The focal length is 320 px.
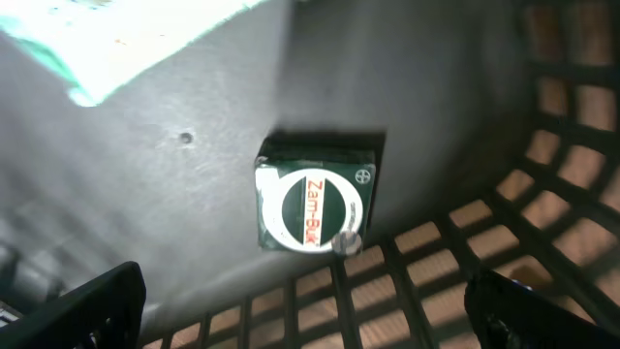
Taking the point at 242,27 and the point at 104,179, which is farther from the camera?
the point at 104,179

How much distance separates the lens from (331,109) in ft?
0.57

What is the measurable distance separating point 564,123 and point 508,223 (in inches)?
2.26

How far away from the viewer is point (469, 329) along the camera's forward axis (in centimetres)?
14.1

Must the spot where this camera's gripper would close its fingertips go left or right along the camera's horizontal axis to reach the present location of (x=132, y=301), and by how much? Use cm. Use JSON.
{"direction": "left", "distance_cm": 4.8}

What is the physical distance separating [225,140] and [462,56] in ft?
0.45

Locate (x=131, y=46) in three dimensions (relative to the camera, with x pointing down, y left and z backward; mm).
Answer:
(-58, 81, -139)

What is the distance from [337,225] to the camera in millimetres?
181

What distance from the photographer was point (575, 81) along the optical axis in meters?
0.15

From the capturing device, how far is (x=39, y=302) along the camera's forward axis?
0.23 meters

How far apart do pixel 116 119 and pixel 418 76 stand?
167 millimetres

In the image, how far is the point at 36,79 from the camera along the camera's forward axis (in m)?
0.16

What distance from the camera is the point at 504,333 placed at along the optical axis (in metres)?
0.09

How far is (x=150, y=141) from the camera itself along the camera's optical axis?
180mm

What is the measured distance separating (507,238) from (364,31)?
12.9 centimetres

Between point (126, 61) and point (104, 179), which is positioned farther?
point (104, 179)

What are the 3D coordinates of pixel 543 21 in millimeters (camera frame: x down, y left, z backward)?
(-73, -110, -148)

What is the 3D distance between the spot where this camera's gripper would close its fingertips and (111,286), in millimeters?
52

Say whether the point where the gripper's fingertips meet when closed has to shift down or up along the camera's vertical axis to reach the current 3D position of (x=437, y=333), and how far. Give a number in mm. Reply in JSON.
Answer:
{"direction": "down", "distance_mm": 40}

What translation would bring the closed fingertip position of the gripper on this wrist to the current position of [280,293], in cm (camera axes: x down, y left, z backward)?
(4.6, 2.1, -11.7)

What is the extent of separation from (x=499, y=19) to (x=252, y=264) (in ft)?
0.67

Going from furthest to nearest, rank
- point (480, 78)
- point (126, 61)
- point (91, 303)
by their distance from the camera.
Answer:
point (480, 78) → point (126, 61) → point (91, 303)

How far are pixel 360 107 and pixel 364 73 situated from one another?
1.8cm

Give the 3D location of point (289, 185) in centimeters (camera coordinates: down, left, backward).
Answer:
(0.6, 1.3, -17.1)

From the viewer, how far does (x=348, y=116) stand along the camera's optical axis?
17.5cm

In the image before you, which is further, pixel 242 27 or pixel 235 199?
pixel 235 199

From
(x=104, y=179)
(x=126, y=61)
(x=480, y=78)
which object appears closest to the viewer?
(x=126, y=61)
